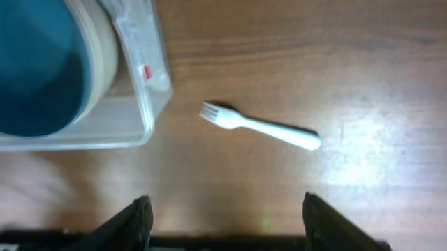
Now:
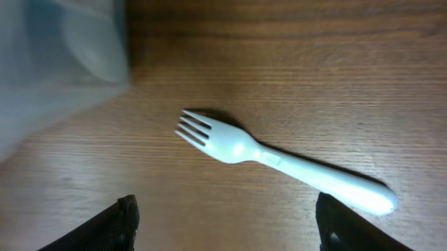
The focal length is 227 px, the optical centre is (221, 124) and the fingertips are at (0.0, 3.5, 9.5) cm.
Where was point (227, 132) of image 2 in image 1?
[227, 112]
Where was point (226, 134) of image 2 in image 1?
[226, 113]
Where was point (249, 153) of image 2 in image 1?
[240, 122]
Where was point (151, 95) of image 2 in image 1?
[185, 96]
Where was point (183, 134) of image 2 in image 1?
[203, 115]
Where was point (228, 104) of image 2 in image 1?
[226, 96]
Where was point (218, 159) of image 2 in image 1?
[223, 127]
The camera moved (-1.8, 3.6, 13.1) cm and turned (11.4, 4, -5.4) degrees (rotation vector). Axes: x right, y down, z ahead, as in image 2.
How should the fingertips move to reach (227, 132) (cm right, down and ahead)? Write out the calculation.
Same point in image 1: (227, 112)
Lens distortion: small
Corrected for the turn = (227, 112) rotated by (-11.4, -4, 5.4) degrees = (210, 157)
Parallax in y = 157 - 132 = 25 px
Pixels from centre = 157 - 124 = 33 px
Depth = (focal length * move down - pixels from centre * move ahead) / parallax = (227 * 3.6 - 33 * 13.1) / 25 = (817.2 - 432.3) / 25 = 384.9 / 25 = 15.4 cm
Right of the camera = (x - centre x) * depth / focal length = (227 - 221) * 15.4 / 227 = 0.4 cm
Down from the camera = (y - centre y) * depth / focal length = (132 - 124) * 15.4 / 227 = 0.5 cm
Offset = (right, down, depth) - fingertips = (0.4, 0.5, 15.4) - (0.0, 3.5, 9.5) = (0.4, -3.0, 5.9) cm
Is that point where the fingertips would close? no
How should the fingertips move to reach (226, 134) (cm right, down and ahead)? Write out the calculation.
Same point in image 1: (226, 113)
Lens distortion: small
Corrected for the turn = (226, 113) rotated by (-11.4, -4, 5.4) degrees = (209, 158)
Parallax in y = 158 - 134 = 24 px
Pixels from centre = 158 - 124 = 34 px
Depth = (focal length * move down - pixels from centre * move ahead) / parallax = (227 * 3.6 - 34 * 13.1) / 24 = (817.2 - 445.4) / 24 = 371.8 / 24 = 15.5 cm
Right of the camera = (x - centre x) * depth / focal length = (226 - 221) * 15.5 / 227 = 0.3 cm
Down from the camera = (y - centre y) * depth / focal length = (134 - 124) * 15.5 / 227 = 0.7 cm
Offset = (right, down, depth) - fingertips = (0.3, 0.7, 15.5) - (0.0, 3.5, 9.5) = (0.3, -2.8, 6.0) cm
Is that point where the fingertips would close? no
